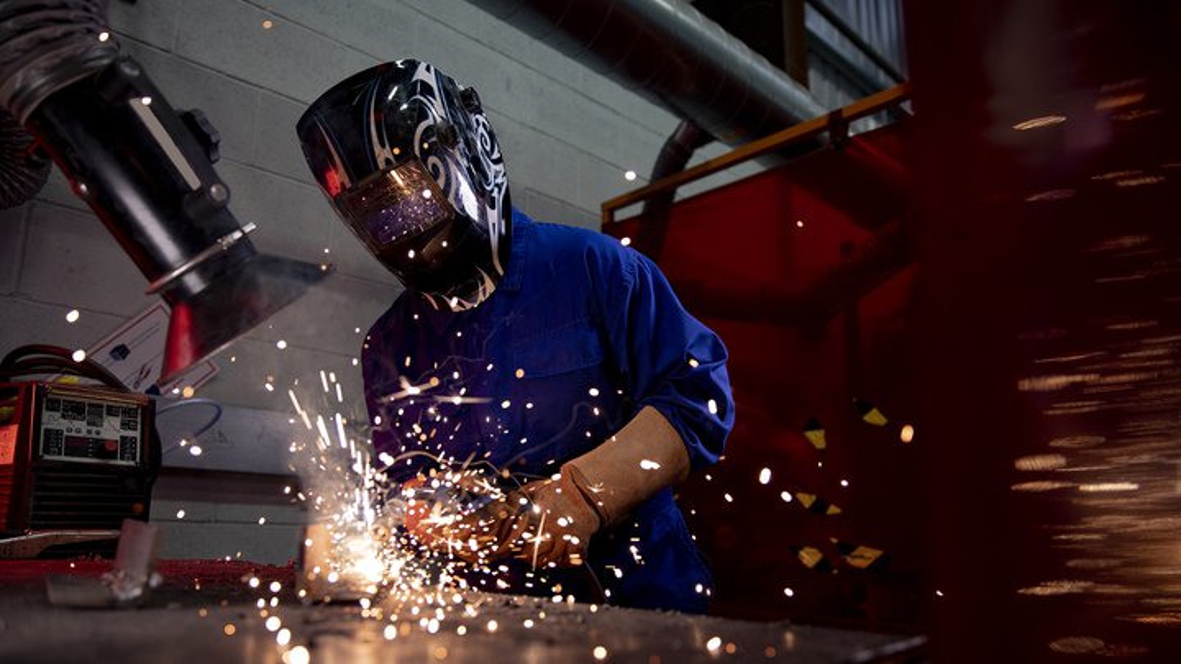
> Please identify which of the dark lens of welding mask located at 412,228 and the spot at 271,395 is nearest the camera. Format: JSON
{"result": "dark lens of welding mask located at 412,228"}
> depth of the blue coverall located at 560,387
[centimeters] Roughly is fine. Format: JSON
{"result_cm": 146}
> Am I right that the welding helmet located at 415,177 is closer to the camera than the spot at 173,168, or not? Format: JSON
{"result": false}
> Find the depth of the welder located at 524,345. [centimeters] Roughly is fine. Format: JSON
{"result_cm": 149}
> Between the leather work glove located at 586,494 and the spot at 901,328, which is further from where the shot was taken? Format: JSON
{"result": "spot at 901,328"}
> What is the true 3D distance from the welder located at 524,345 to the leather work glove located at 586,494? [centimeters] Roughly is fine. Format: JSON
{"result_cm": 25}
